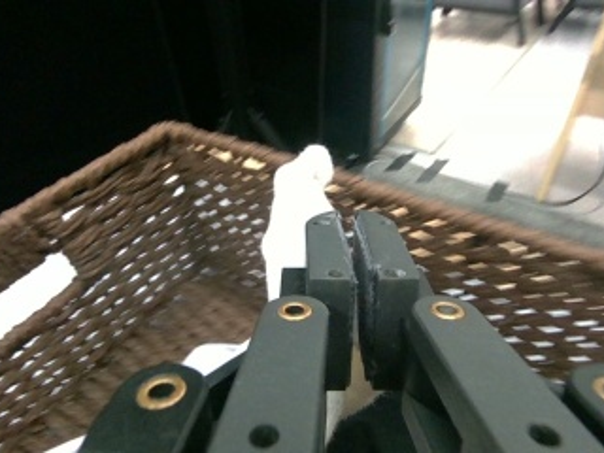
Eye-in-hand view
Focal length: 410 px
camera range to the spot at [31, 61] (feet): 3.4
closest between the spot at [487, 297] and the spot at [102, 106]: spot at [487, 297]
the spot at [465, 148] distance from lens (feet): 5.8
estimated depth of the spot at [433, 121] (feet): 6.5
